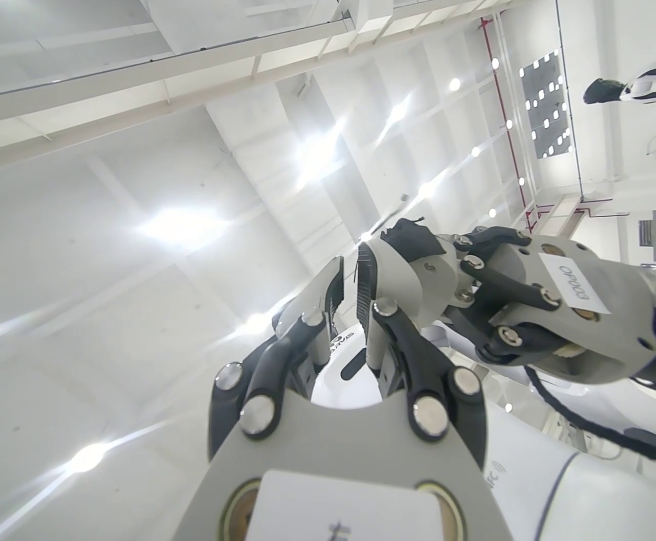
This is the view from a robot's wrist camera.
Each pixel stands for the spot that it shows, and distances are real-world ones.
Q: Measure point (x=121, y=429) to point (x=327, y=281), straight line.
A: 10.4 feet
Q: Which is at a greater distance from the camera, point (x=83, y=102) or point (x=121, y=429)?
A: Point (x=121, y=429)
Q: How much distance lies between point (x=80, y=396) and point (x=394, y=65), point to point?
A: 16.7 feet
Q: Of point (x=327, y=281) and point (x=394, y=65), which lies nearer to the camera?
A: Point (x=327, y=281)
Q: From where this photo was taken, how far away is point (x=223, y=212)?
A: 7.9 feet
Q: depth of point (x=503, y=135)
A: 15.3 feet
